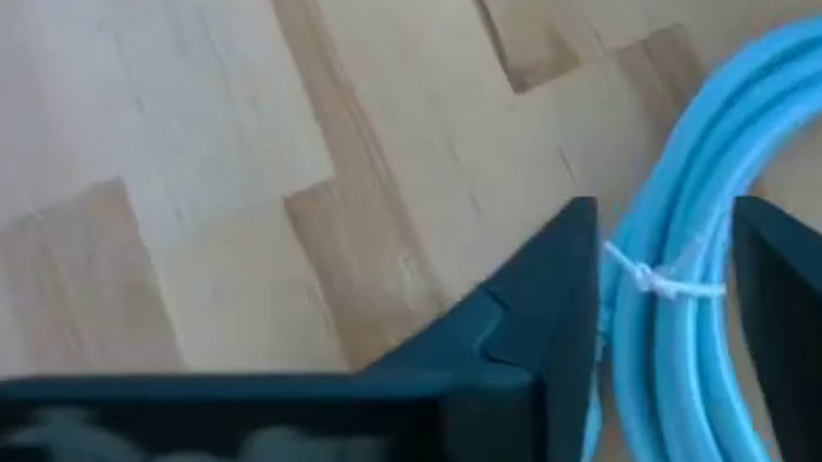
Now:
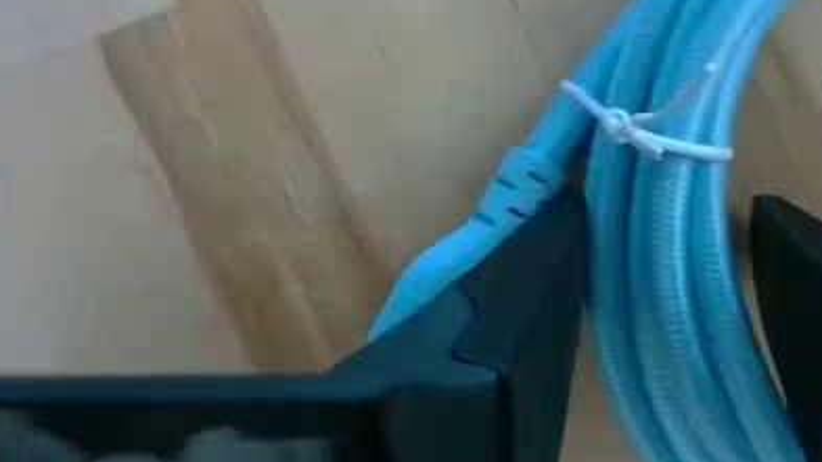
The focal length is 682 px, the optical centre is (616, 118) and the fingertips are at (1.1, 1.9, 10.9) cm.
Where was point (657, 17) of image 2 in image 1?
[670, 184]
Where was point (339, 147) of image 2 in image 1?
[445, 275]
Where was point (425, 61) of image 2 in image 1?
[506, 210]
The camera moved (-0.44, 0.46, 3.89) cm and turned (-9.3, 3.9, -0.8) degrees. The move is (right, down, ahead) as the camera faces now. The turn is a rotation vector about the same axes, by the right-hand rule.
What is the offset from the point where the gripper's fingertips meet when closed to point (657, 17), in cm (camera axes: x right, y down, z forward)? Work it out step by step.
Match in image 1: (670, 184)
Lens distortion: small
With the camera's turn undone = (670, 184) rotated by (9.3, -3.9, 0.8) degrees = (623, 73)
Disparity in y = 73 - 17 = 56 px
Pixels from centre = 73 - 118 = -45 px
Depth = (focal length × move down - pixels from centre × move ahead) / disparity = (682 × 0.46 - (-45) × 3.89) / 56 = (313.72 - (-175.05)) / 56 = 488.77 / 56 = 8.7 cm
Right of the camera = (x - centre x) × depth / focal length = (657 - 616) × 8.7 / 682 = 0.5 cm
Down from the camera = (y - centre y) × depth / focal length = (17 - 118) × 8.7 / 682 = -1.3 cm
From the fingertips = (right, down, depth) - fingertips = (0.5, -1.3, 8.7) - (1.1, 1.9, 10.9) = (-0.6, -3.2, -2.2) cm
Between the fingers? no
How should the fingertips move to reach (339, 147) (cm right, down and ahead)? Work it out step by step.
Match in image 1: (445, 275)
Lens distortion: small
With the camera's turn undone = (445, 275) rotated by (9.3, -3.9, 0.8) degrees = (398, 161)
Disparity in x = 398 - 339 = 59 px
Pixels from centre = 398 - 616 = -218 px
Depth = (focal length × move right - pixels from centre × move ahead) / disparity = (682 × (-0.44) - (-218) × 3.89) / 59 = (-300.08 - (-848.02)) / 59 = 547.94 / 59 = 9.3 cm
Right of the camera = (x - centre x) × depth / focal length = (339 - 616) × 9.3 / 682 = -3.8 cm
Down from the camera = (y - centre y) × depth / focal length = (147 - 118) × 9.3 / 682 = 0.4 cm
From the fingertips = (right, down, depth) - fingertips = (-3.8, 0.4, 9.3) - (1.1, 1.9, 10.9) = (-4.9, -1.5, -1.6) cm
Between the fingers? no
